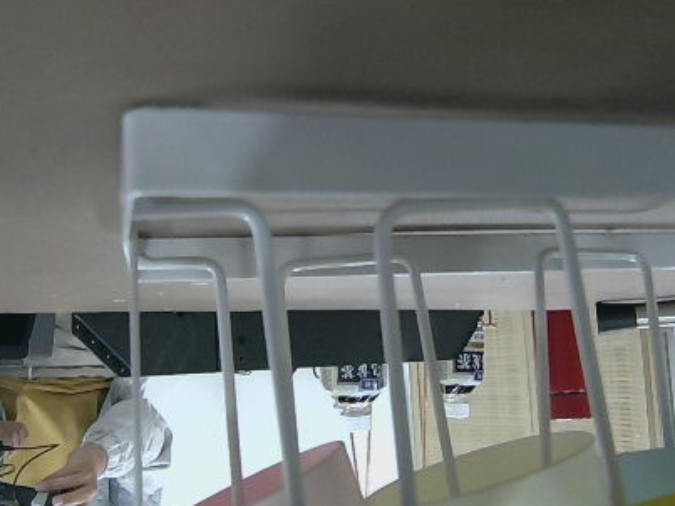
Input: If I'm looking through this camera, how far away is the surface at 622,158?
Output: The surface at 622,158 is at a depth of 14.7 centimeters.
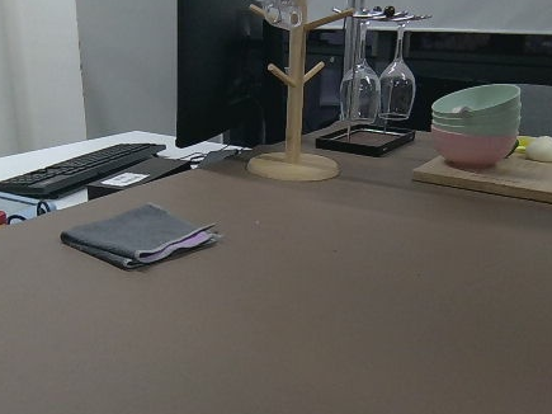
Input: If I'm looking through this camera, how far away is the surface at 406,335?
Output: The surface at 406,335 is at a depth of 46.0 centimeters.
